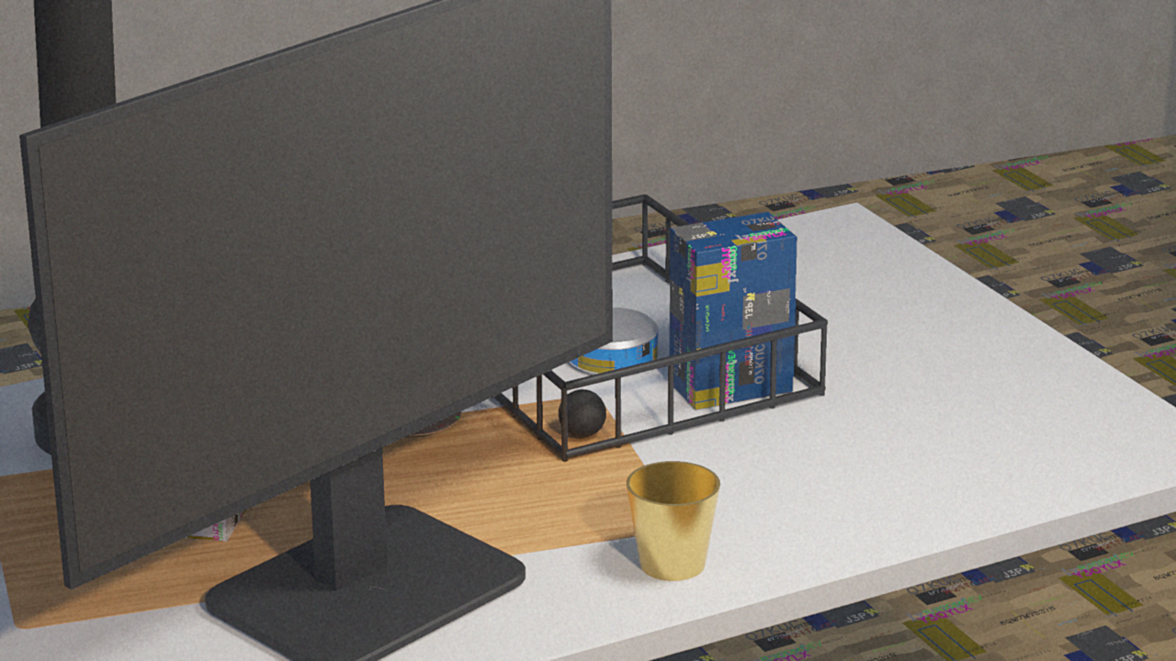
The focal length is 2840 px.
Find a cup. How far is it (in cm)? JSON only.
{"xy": [672, 517], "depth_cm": 224.6}
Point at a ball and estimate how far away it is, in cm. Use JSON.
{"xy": [584, 413], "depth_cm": 248.1}
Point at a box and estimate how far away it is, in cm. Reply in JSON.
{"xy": [731, 304], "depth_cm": 252.1}
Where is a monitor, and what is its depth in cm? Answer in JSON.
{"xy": [320, 298], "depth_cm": 212.6}
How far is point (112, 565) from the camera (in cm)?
205.4
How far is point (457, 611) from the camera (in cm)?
222.5
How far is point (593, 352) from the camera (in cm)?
260.5
